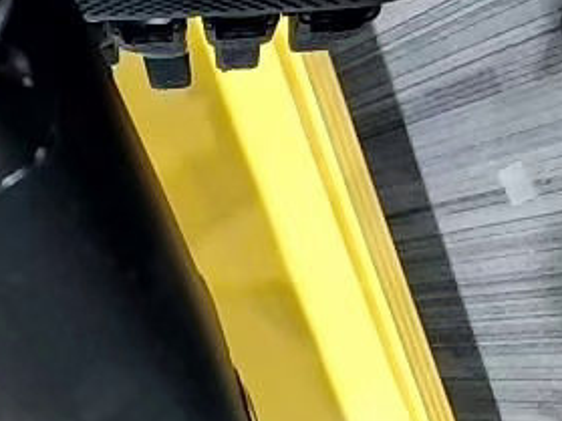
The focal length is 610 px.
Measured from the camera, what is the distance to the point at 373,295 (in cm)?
51.6

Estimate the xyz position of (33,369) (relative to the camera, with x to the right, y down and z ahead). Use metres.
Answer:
(-0.025, 0.016, 0.058)

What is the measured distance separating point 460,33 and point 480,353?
41.2cm

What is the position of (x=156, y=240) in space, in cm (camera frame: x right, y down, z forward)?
(-1.3, 0.3, 6.2)

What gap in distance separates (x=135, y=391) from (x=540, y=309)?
2.625 feet

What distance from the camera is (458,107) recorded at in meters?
0.758

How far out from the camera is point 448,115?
0.769m

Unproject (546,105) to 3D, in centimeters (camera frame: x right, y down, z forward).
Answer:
(27.7, -11.1, 70.8)

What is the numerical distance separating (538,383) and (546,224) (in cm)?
21.6

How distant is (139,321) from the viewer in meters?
0.061

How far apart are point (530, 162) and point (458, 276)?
0.579 feet

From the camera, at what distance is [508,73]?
718 mm

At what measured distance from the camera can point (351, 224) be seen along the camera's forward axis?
51.2 centimetres

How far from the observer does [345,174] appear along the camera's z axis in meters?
0.521

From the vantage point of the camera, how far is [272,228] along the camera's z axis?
54.3cm

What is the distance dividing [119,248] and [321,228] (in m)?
0.462

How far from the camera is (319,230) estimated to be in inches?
20.44

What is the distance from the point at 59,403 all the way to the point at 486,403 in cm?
90.1
